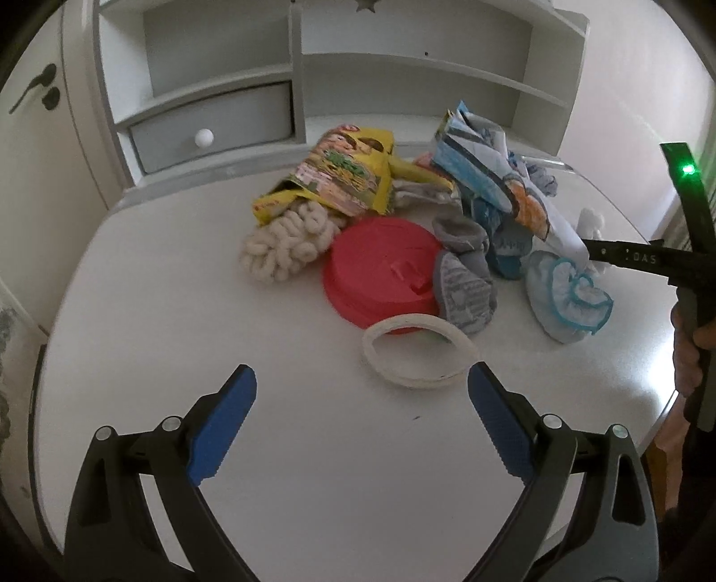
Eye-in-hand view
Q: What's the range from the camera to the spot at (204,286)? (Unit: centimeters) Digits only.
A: 16.9
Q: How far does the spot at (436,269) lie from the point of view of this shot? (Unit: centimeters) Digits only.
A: 14.7
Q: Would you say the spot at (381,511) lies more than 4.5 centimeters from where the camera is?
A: yes
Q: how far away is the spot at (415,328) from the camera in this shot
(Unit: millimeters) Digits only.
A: 154
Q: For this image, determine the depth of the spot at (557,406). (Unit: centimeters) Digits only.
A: 12.4
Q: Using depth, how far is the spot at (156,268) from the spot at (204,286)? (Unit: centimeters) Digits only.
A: 6.0
